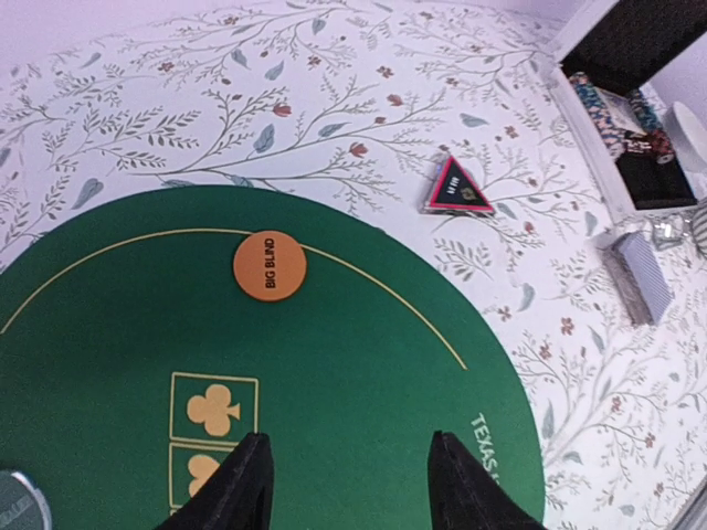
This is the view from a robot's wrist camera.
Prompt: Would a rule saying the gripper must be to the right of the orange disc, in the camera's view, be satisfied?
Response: Yes.

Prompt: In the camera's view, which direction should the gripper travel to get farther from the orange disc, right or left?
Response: Right.

